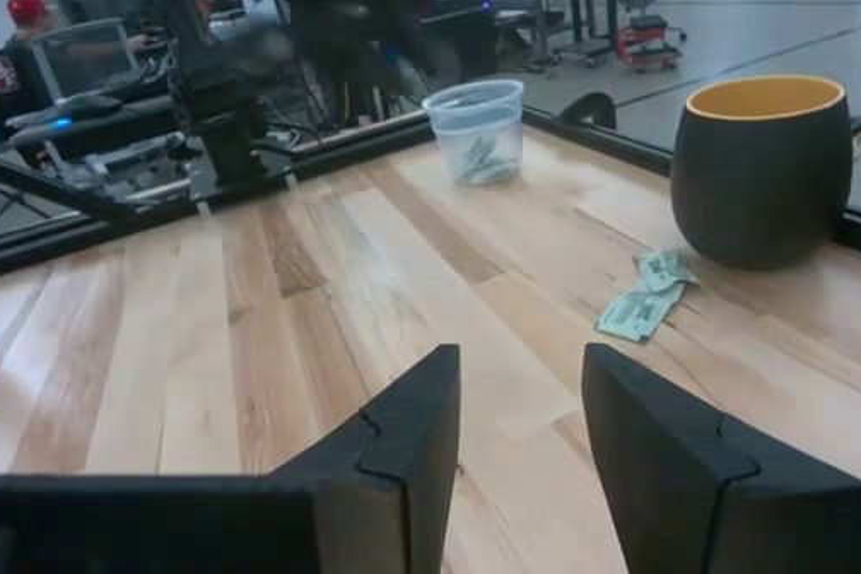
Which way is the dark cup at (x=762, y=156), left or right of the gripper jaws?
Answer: Right, as far as I can tell.
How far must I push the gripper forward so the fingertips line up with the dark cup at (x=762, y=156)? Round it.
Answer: Approx. 22 cm.
